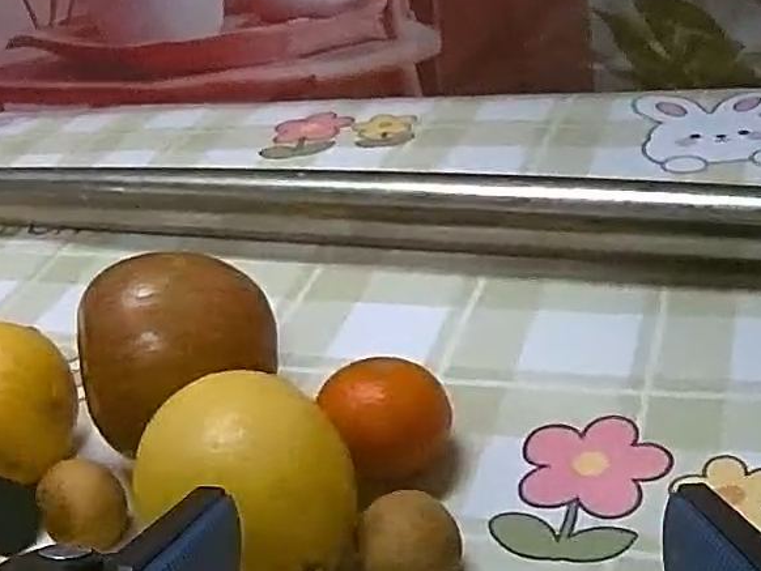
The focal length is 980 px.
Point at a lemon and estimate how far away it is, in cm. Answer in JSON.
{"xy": [246, 431], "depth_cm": 22.6}
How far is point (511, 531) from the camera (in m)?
0.254
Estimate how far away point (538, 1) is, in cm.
68.4
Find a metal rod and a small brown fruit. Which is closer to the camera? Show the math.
Metal rod: at (544, 218), depth ≈ 34.6 cm
Small brown fruit: at (405, 532), depth ≈ 23.0 cm
Compare the depths: 23.0 < 34.6
Closer: small brown fruit
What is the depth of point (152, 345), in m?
0.261
